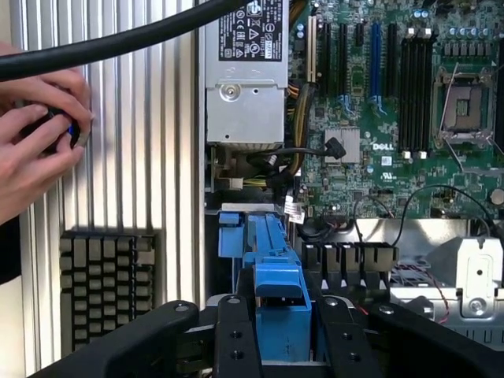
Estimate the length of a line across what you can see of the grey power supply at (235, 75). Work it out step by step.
Physical size ≈ 6.5 cm
Opposite edges: (205, 75), (287, 75)
Apparent size = 287 - 205 = 82 px
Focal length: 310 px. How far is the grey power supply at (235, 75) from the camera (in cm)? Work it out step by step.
Depth = focal length * physical size / apparent size = 310 * 6.5 / 82 = 24.6 cm
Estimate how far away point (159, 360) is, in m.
0.091
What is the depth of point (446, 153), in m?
0.400
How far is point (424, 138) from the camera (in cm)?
39.2
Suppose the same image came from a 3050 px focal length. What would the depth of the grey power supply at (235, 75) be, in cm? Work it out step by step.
Depth = focal length * physical size / apparent size = 3050 * 6.5 / 82 = 241.8 cm
